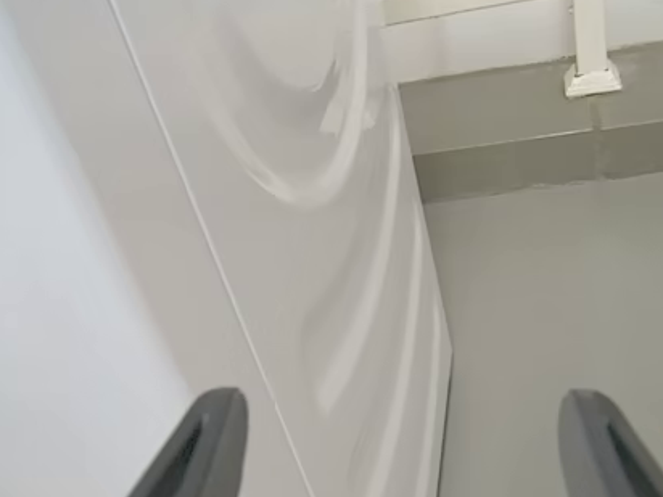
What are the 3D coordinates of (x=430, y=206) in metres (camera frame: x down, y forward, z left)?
(-0.053, 1.035, -0.131)

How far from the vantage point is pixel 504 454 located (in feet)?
2.19

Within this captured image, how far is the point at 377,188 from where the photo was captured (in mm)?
534

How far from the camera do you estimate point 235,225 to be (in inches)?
12.17

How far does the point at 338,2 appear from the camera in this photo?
0.49m

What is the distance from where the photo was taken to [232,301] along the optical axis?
29.9 cm

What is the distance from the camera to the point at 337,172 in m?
0.45

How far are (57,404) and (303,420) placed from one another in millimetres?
121

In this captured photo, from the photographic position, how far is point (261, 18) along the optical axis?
353 mm

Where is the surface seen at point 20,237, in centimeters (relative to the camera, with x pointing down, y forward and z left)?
(-0.3, 23.1, 8.9)

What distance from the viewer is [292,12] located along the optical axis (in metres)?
0.40

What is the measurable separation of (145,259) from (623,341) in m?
0.61

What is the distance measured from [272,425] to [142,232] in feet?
0.38

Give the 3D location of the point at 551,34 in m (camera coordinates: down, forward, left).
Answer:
(-0.290, 1.073, -0.301)

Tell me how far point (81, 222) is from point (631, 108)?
893 mm

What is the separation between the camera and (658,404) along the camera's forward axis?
0.67 metres
